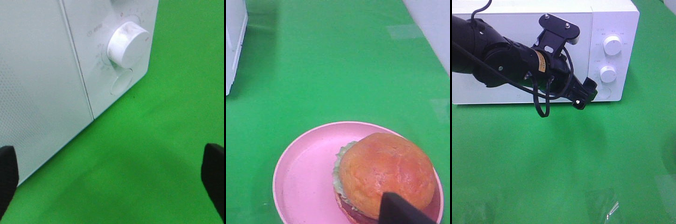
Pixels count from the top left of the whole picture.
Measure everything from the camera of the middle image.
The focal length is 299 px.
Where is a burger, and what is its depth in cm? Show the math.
Location: (385, 180)
Endpoints: (335, 194), (433, 170)
Span in pixels = sqrt((433 - 335)^2 + (194 - 170)^2) = 101 px
True span: about 11.1 cm
Depth = focal length * true span / span in pixels = 299 * 11.1 / 101 = 32.9 cm
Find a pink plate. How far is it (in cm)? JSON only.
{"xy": [304, 192], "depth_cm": 40.2}
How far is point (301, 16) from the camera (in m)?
0.715
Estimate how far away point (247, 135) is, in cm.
48.0
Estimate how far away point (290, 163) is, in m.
0.422
